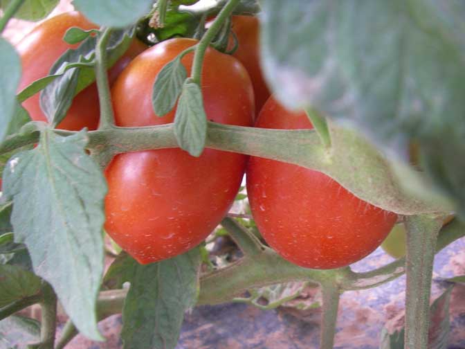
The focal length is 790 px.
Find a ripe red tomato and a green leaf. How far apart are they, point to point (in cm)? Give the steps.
Ripe red tomato: at (174, 176), depth: about 26.4 cm
Green leaf: at (75, 73), depth: about 26.7 cm
Gap in the image plane: about 4.8 cm
Depth gap = 26.7 - 26.4 = 0.3 cm
Total distance = sqrt(gap in the image plane^2 + depth gap^2) = sqrt(4.8^2 + 0.3^2) = 4.8 cm
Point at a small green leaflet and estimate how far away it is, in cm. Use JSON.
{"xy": [61, 220], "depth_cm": 21.7}
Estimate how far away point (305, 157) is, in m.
0.235
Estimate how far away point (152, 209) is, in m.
0.266
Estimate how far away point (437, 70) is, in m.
0.156
